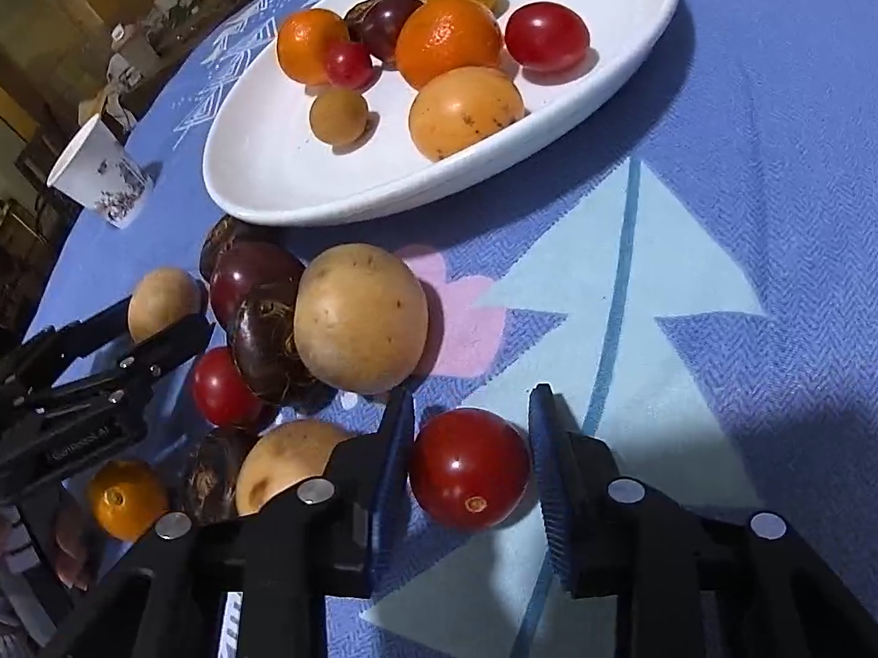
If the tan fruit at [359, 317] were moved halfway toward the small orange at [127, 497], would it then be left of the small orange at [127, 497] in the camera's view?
no

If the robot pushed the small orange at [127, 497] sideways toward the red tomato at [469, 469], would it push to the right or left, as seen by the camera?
right

